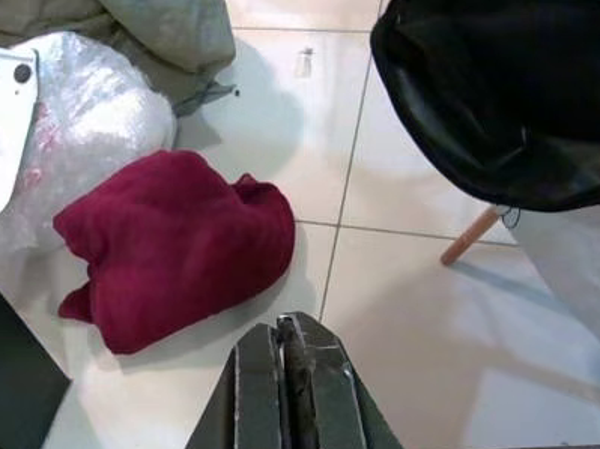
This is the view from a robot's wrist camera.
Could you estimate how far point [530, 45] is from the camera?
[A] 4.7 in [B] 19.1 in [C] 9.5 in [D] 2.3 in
[B] 19.1 in
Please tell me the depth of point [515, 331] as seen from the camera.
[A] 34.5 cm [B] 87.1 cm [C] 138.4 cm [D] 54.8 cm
[B] 87.1 cm
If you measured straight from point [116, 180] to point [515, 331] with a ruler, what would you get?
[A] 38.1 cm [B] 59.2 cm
[B] 59.2 cm
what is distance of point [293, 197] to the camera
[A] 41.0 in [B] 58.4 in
[A] 41.0 in
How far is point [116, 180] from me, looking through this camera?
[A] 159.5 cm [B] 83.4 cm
[B] 83.4 cm
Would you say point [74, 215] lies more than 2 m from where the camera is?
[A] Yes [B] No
[B] No
